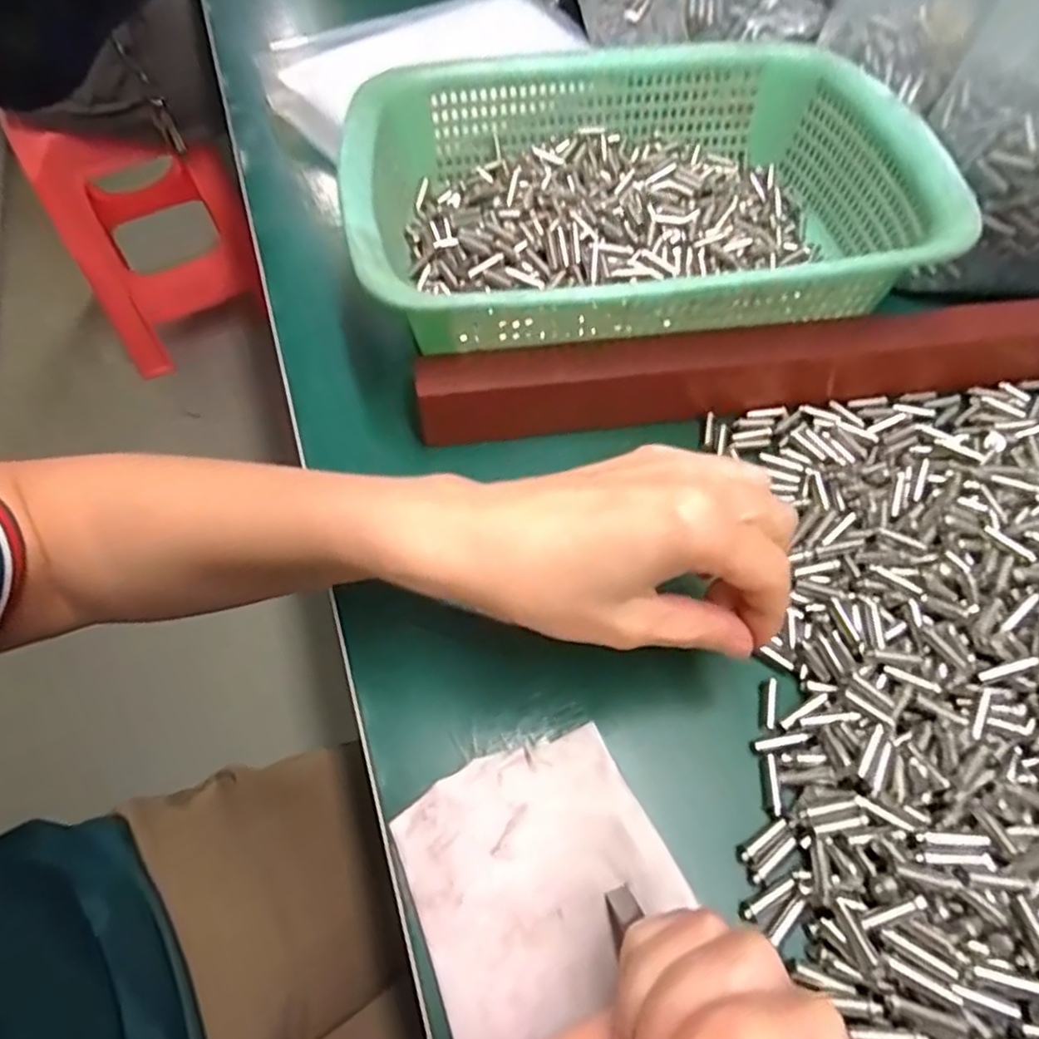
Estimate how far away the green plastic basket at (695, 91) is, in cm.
36.7
